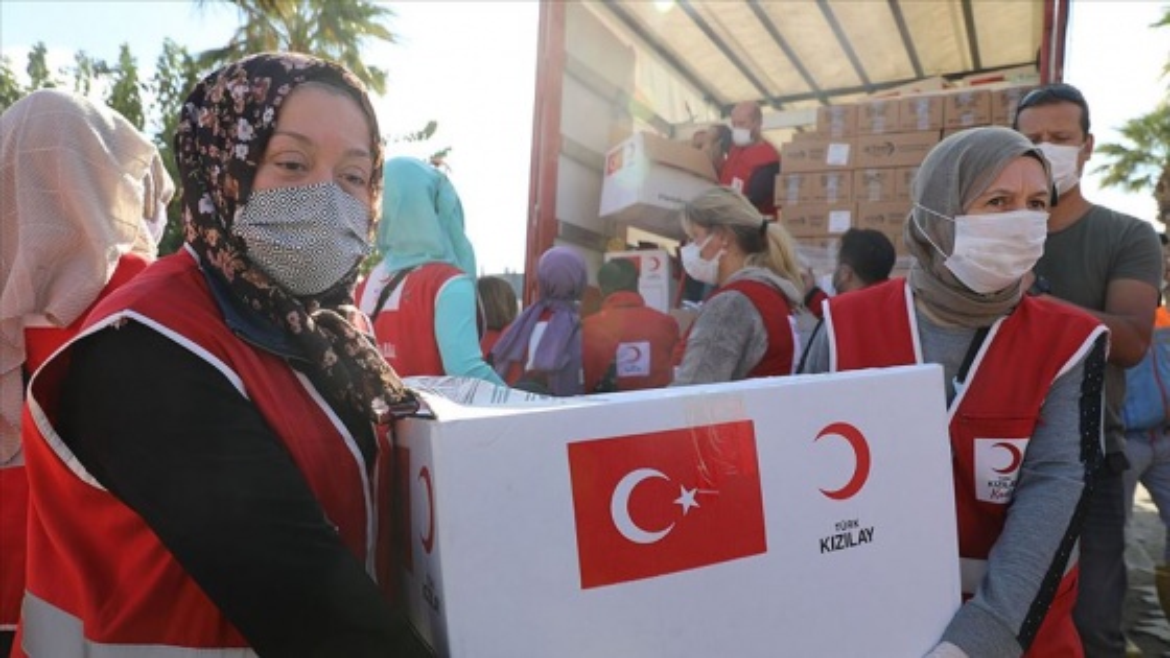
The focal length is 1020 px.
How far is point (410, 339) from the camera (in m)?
3.294
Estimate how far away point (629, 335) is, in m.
4.217
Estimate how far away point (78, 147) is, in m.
2.388
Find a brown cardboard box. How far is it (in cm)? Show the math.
Location: (895, 149)
Edges: (853, 159), (937, 141)
Apparent span = √((937 - 853)² + (159 - 141)²) = 86 px
Real span ≈ 39.6 cm
Distance = focal length · real span / apparent span = 1020 · 39.6 / 86 = 469.7 cm
